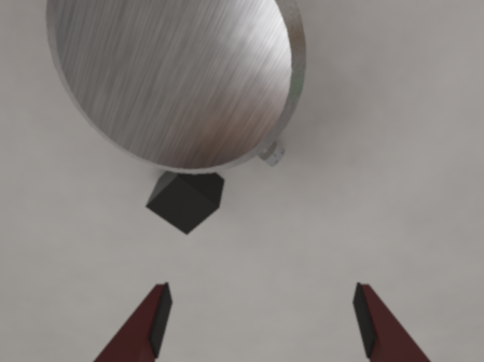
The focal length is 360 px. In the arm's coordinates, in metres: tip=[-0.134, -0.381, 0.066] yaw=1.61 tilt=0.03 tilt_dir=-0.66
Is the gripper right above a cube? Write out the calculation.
Cube: at (185, 198)
Where the gripper would land: (266, 155)
Error right in the image ≈ -0.050 m
Error up in the image ≈ -0.021 m
Image right, in the arm's axes = (cos(yaw), sin(yaw)) = (cos(1.61), sin(1.61)) = (-0.039, 0.999)
Image up, in the arm's axes = (-sin(yaw), cos(yaw)) = (-0.999, -0.039)
Move = error right × image right + error up × image up = -0.050 × (-0.039, 0.999) + (-0.021) × (-0.999, -0.039) = (0.023, -0.049) m
Target = tip + move = (-0.134, -0.381) + (0.023, -0.049) = (-0.111, -0.430) m
Length of the move = √(0.023² + (-0.049)²) = 0.054 m
Lined up (within 0.02 m)? 0.054 ≥ 0.02, so no
